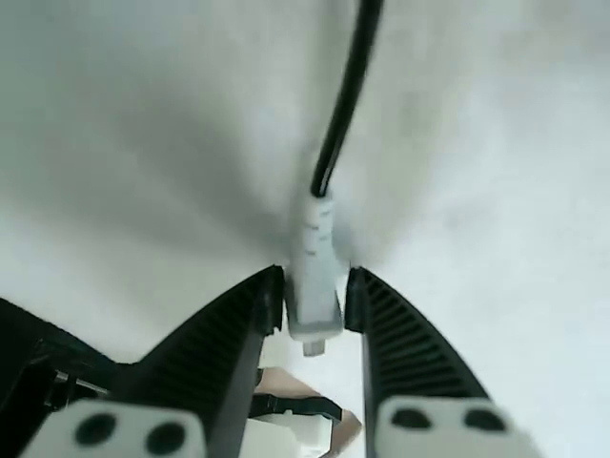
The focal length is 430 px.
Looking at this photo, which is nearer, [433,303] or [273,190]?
[273,190]

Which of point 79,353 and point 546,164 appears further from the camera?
point 79,353

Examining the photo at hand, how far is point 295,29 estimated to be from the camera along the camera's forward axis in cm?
7.3

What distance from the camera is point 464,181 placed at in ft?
0.310

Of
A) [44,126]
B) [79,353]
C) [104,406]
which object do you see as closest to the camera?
[104,406]

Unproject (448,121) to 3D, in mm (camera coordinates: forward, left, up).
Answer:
(84, -26, 21)

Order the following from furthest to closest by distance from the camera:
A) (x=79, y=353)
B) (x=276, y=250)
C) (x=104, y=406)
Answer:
(x=79, y=353)
(x=276, y=250)
(x=104, y=406)

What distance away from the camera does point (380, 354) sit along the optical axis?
9.4cm

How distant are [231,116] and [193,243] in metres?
0.046

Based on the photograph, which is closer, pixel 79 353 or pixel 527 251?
pixel 527 251

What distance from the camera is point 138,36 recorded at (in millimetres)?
77

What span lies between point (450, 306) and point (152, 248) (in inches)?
3.57

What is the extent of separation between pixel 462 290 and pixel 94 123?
0.104m

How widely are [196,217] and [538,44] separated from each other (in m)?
0.084

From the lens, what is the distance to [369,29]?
72mm

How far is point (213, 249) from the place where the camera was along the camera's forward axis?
0.402 feet

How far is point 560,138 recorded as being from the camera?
84 millimetres

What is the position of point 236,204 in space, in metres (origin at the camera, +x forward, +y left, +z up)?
(0.108, 0.020, 0.006)

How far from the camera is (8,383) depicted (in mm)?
162

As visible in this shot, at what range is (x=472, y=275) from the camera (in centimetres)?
11.9

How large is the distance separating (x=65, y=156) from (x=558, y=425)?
0.713 ft

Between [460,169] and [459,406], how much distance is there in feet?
0.155

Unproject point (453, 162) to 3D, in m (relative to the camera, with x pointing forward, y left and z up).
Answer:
(0.091, -0.029, 0.014)
